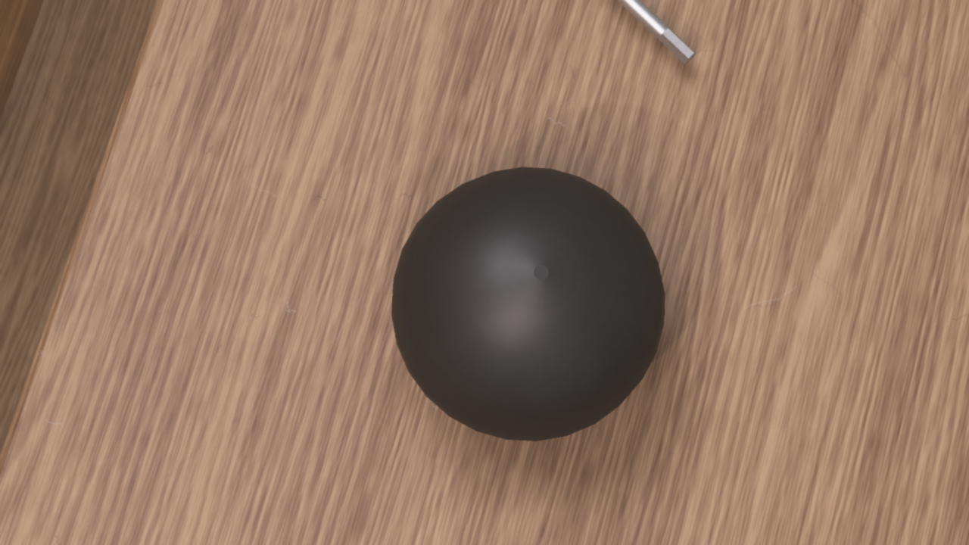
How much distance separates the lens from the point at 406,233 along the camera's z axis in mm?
506

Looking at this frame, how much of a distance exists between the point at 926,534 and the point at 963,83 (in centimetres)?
12.4

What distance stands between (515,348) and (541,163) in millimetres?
89

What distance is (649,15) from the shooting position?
513mm

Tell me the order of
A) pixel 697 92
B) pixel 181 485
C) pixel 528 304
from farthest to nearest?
pixel 697 92 > pixel 181 485 > pixel 528 304

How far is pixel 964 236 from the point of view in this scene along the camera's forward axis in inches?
20.33

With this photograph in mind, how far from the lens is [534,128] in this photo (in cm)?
51.5

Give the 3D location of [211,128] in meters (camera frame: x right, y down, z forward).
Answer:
(-0.072, -0.038, 0.509)

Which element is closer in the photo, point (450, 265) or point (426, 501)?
point (450, 265)

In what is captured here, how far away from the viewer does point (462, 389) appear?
447 mm

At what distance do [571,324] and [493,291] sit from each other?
0.019 meters

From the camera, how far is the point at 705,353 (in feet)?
1.654

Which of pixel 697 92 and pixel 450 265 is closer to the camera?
pixel 450 265

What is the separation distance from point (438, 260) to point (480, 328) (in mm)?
20

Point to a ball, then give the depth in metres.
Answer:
(528, 303), 0.436 metres

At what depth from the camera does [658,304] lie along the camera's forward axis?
1.501 ft

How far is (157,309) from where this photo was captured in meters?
0.497

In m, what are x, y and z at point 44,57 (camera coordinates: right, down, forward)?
(-0.284, -0.139, 1.240)
